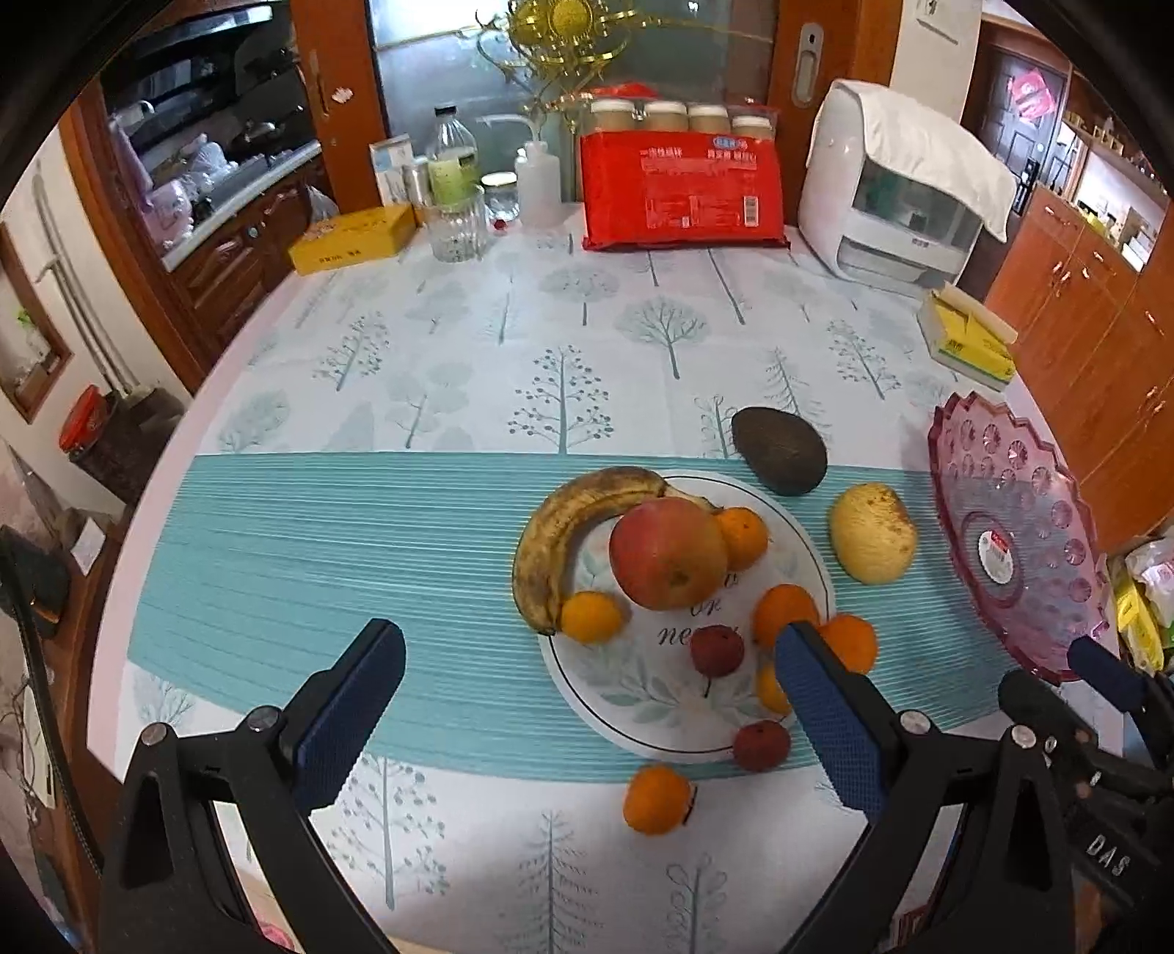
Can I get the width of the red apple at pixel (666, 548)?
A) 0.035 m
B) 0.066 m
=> B) 0.066 m
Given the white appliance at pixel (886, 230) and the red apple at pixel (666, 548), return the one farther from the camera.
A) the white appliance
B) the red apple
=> A) the white appliance
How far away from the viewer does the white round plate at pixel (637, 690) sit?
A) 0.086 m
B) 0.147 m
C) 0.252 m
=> C) 0.252 m
